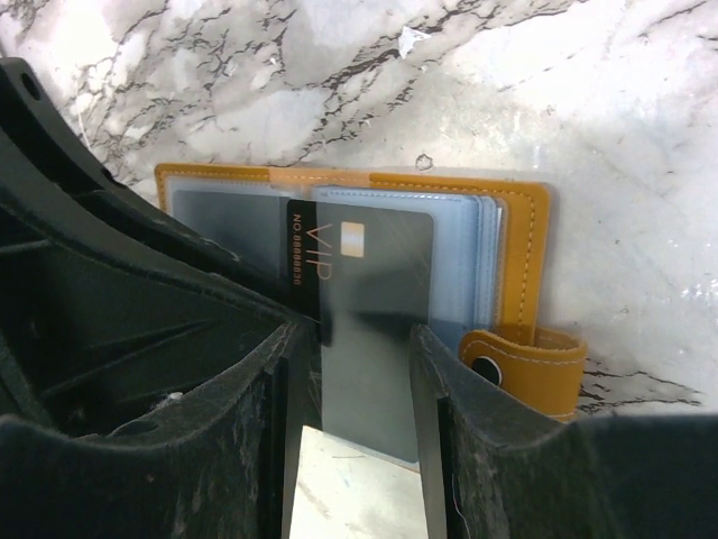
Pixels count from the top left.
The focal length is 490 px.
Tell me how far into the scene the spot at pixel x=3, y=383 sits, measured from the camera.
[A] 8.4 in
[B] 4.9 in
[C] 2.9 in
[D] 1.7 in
[B] 4.9 in
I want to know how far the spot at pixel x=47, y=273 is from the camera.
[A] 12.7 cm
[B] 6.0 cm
[A] 12.7 cm
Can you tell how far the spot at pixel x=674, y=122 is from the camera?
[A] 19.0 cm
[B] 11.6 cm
[B] 11.6 cm
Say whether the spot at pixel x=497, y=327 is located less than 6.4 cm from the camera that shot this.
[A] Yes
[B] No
[B] No
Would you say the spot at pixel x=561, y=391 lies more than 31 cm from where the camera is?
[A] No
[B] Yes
[A] No
